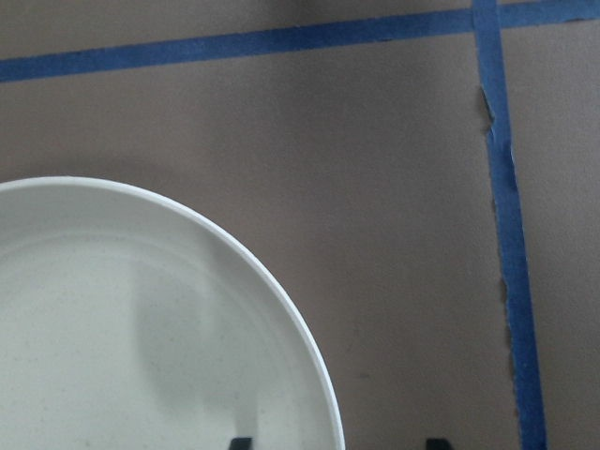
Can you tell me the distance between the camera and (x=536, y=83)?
17.4 cm

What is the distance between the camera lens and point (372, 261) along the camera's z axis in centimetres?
17.3

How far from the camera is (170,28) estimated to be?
7.19 inches

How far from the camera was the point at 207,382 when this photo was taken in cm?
17.1

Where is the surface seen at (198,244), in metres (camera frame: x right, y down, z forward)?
(-0.040, 0.008, 0.167)

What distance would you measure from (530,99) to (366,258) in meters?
0.091

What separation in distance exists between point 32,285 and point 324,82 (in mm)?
144

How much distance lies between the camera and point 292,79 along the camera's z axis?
0.586ft

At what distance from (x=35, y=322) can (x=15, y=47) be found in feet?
0.386

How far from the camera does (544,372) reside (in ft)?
0.551

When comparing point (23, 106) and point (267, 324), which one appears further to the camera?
point (23, 106)

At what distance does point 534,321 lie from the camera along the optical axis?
169 millimetres

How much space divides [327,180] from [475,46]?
0.266ft

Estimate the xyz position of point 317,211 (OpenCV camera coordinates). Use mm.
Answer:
(7, -5, 175)

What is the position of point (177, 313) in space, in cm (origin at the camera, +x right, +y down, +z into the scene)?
(-4.9, 3.6, 17.2)

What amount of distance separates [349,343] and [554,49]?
0.473ft

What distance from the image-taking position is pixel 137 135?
0.594 feet

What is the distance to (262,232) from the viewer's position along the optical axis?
176mm

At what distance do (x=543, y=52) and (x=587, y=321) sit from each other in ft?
0.354
